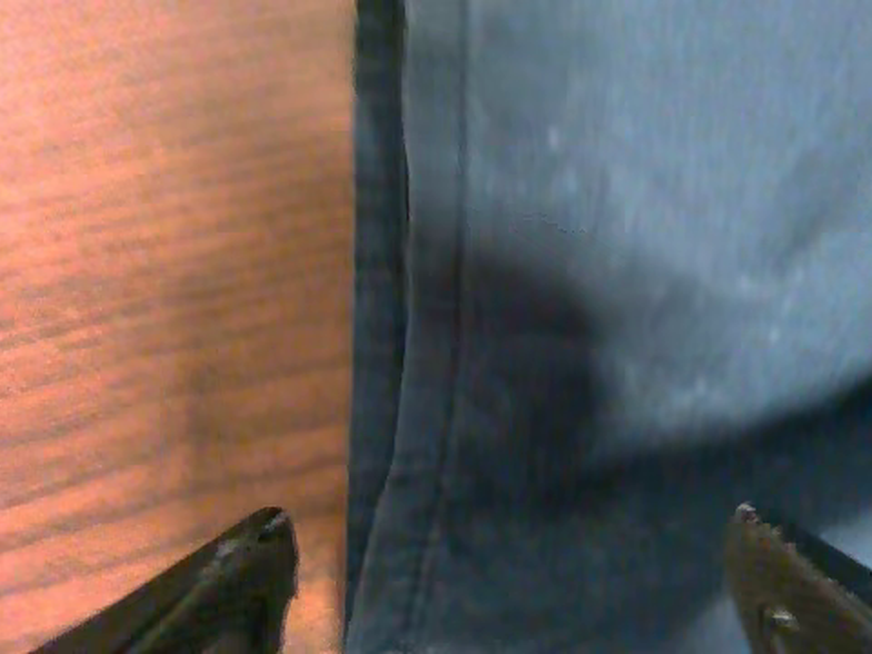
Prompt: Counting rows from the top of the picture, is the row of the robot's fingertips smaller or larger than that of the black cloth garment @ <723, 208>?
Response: larger

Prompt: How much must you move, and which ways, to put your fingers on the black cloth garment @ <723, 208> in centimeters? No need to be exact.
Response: right by 5, up by 4 and forward by 7

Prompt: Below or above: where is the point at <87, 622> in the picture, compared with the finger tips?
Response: below

